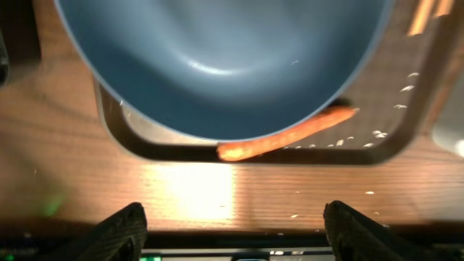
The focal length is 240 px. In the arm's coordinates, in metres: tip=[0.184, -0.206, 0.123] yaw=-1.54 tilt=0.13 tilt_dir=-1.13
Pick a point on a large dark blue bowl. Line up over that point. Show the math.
Large dark blue bowl: pixel (229, 67)
Spot straight below the gripper: (219, 130)
Error right in the image ~ 0.011 m
Error up in the image ~ 0.040 m
Image right, in the arm's axes = (cos(yaw), sin(yaw)) = (cos(-1.54), sin(-1.54)) = (0.031, -1.000)
Image up, in the arm's axes = (-sin(yaw), cos(yaw)) = (1.000, 0.031)
Move = error right * image right + error up * image up = 0.011 * (0.031, -1.000) + 0.040 * (1.000, 0.031) = (0.040, -0.010) m
Target = tip + move = (0.184, -0.206) + (0.040, -0.010) = (0.224, -0.216) m
Distance to move = sqrt(0.040**2 + (-0.010)**2) = 0.041 m
Lined up already (within 0.02 m)? 0.041 >= 0.02, so no
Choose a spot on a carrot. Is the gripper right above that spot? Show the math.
Carrot: pixel (234, 151)
Spot straight below the gripper: (219, 130)
Error right in the image ~ 0.014 m
Error up in the image ~ -0.027 m
Image right, in the arm's axes = (cos(yaw), sin(yaw)) = (cos(-1.54), sin(-1.54)) = (0.031, -1.000)
Image up, in the arm's axes = (-sin(yaw), cos(yaw)) = (1.000, 0.031)
Move = error right * image right + error up * image up = 0.014 * (0.031, -1.000) + (-0.027) * (1.000, 0.031) = (-0.027, -0.015) m
Target = tip + move = (0.184, -0.206) + (-0.027, -0.015) = (0.157, -0.221) m
Distance to move = sqrt((-0.027)**2 + (-0.015)**2) = 0.031 m
Lined up (within 0.02 m)? 0.031 >= 0.02, so no
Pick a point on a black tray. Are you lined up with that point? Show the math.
Black tray: pixel (363, 141)
Spot straight below the gripper: (219, 130)
Error right in the image ~ 0.153 m
Error up in the image ~ -0.036 m
Image right, in the arm's axes = (cos(yaw), sin(yaw)) = (cos(-1.54), sin(-1.54)) = (0.031, -1.000)
Image up, in the arm's axes = (-sin(yaw), cos(yaw)) = (1.000, 0.031)
Move = error right * image right + error up * image up = 0.153 * (0.031, -1.000) + (-0.036) * (1.000, 0.031) = (-0.031, -0.154) m
Target = tip + move = (0.184, -0.206) + (-0.031, -0.154) = (0.153, -0.360) m
Distance to move = sqrt((-0.031)**2 + (-0.154)**2) = 0.157 m
Lined up (within 0.02 m)? 0.157 >= 0.02, so no
